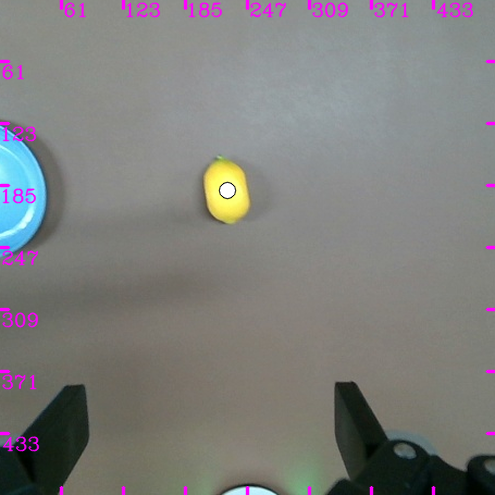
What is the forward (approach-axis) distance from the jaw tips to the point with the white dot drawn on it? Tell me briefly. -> The point with the white dot drawn on it: 0.395 m.
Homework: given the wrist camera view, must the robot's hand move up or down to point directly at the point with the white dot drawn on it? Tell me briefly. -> Shift up.
